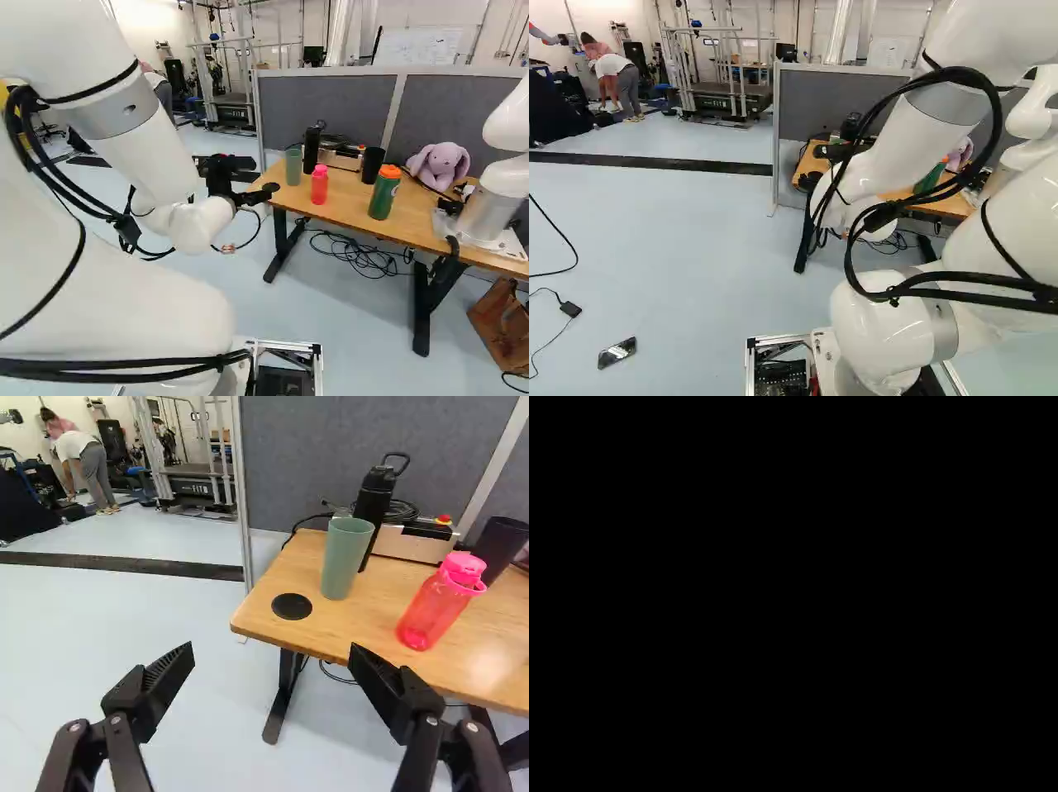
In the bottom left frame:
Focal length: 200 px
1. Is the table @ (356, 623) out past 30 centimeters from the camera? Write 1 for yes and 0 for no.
1
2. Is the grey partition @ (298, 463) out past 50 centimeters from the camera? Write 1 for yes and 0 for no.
1
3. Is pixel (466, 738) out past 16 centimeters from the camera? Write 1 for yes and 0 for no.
0
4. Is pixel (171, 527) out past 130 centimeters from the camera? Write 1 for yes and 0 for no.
1
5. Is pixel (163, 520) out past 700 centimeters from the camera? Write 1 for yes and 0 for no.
0
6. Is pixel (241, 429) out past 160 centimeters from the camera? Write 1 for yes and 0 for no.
0
